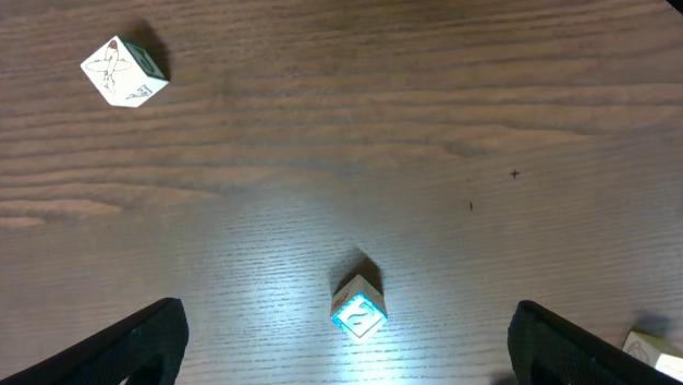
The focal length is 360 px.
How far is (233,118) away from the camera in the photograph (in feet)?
0.82

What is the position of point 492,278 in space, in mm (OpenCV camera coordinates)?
(115, 66, 267)

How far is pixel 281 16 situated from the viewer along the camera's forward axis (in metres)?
0.24

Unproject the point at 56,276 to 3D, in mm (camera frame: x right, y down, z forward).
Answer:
(-220, 65, 272)

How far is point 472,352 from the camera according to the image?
0.912 feet

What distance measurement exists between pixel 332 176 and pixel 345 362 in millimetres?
150

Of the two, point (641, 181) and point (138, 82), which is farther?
point (641, 181)

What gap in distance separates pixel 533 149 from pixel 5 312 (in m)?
0.42

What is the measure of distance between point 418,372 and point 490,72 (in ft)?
0.77

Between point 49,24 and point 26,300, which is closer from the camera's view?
point 49,24

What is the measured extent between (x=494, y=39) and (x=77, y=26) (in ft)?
0.93

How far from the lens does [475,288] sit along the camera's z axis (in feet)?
0.88

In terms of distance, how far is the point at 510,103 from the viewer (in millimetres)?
245

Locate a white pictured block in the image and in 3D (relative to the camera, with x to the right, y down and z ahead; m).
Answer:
[123,71], at (-0.133, -0.074, 0.215)

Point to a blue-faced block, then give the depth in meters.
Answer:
(358,308), 0.240 meters

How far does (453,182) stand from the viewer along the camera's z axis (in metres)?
0.26

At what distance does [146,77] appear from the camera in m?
0.22

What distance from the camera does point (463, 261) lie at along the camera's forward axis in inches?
10.43
